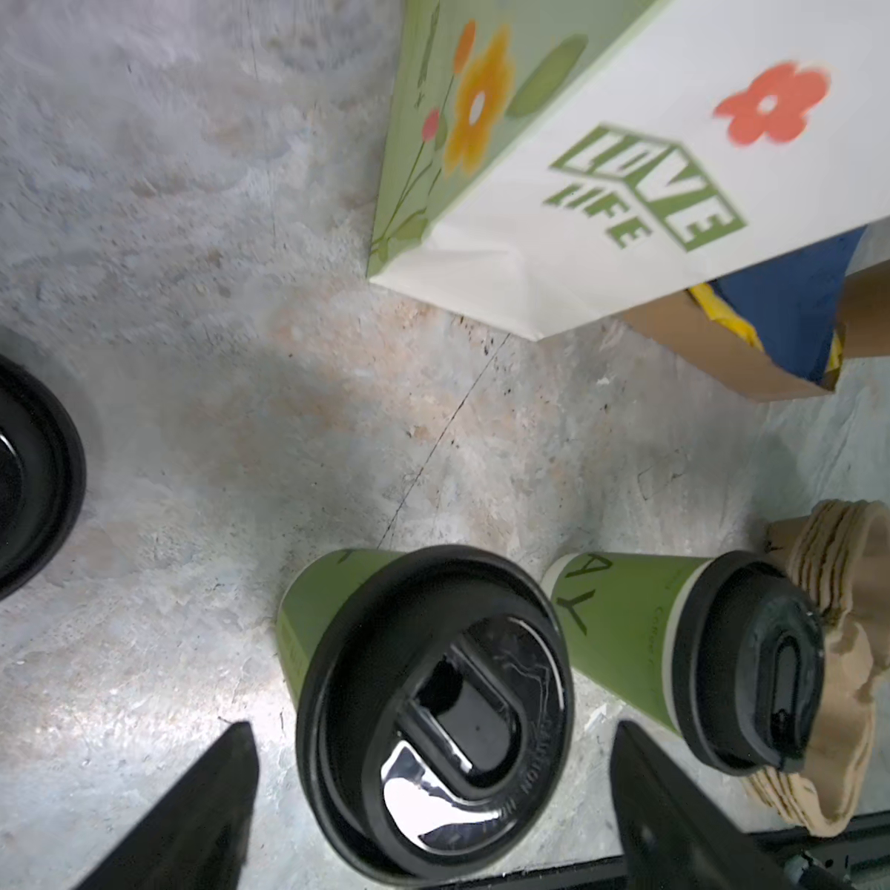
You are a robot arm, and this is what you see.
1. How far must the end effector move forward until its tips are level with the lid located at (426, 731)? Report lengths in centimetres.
about 2.2 centimetres
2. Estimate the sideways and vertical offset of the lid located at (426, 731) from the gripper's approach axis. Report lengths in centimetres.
left: 0.1 centimetres; down: 2.6 centimetres
